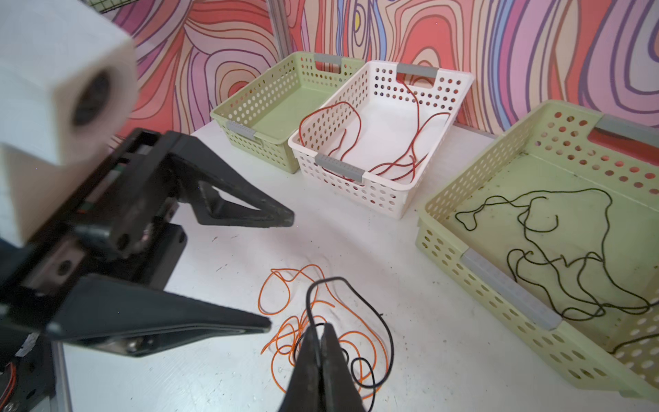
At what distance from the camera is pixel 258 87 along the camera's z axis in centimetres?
54.6

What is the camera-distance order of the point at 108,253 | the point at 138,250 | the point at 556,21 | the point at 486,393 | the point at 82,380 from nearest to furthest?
1. the point at 108,253
2. the point at 138,250
3. the point at 486,393
4. the point at 82,380
5. the point at 556,21

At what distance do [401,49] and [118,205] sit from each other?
1.871ft

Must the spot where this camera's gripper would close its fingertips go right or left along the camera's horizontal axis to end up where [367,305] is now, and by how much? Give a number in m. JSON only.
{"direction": "right", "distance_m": 0.066}

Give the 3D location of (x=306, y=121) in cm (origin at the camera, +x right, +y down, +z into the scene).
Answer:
(-1.7, -13.5, 39.8)

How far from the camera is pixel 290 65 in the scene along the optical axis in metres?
0.60

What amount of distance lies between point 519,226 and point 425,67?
0.32 metres

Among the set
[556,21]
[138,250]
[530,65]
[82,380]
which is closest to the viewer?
[138,250]

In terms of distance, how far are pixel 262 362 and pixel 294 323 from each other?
53mm

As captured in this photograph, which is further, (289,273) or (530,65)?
(530,65)

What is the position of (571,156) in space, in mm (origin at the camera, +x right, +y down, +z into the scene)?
(385, -68, 348)

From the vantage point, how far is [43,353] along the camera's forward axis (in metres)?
0.31

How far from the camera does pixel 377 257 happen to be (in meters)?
0.33

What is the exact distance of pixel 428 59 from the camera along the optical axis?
0.47 m

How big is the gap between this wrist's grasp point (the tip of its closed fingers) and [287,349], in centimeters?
21.8

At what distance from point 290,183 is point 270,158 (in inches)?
2.50

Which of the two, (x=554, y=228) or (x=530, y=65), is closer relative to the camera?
(x=554, y=228)

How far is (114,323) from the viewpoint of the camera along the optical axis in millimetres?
87

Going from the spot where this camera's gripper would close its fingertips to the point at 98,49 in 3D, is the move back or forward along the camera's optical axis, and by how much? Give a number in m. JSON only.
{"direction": "back", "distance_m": 0.035}

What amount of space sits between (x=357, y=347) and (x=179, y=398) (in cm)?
21.3

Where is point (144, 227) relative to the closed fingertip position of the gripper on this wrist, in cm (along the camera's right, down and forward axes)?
(-9.0, -3.9, 2.8)

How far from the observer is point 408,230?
13.54 inches

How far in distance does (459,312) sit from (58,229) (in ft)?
1.14

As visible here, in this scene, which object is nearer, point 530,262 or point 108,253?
point 108,253

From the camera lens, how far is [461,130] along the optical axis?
45.3 cm

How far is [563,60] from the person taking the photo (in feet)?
1.12

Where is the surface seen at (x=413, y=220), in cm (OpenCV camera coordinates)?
(14.8, 2.2, 35.3)
